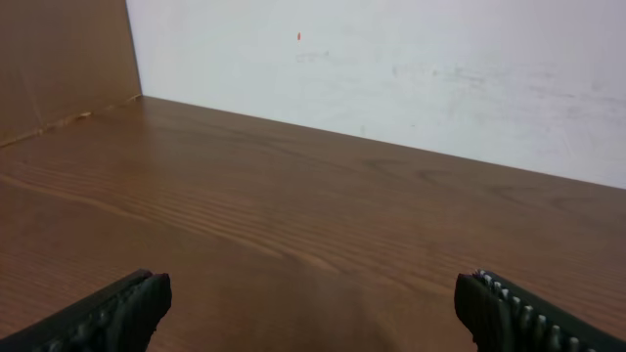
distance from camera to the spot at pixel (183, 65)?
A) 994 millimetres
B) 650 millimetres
B
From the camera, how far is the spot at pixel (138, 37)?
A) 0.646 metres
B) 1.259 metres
A
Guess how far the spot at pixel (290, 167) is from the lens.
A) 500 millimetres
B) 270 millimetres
A
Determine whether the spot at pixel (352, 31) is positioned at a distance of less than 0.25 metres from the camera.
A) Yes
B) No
B
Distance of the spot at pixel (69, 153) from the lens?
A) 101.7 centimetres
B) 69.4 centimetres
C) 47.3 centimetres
C
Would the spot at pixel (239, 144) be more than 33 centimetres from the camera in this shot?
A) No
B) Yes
B
